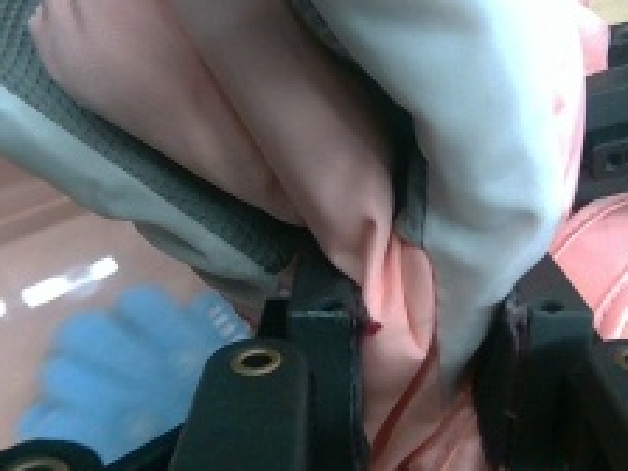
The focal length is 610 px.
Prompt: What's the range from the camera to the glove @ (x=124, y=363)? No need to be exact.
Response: about 10 inches

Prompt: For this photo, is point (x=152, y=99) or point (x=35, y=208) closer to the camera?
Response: point (x=152, y=99)

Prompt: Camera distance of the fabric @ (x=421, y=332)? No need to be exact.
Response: about 3 inches

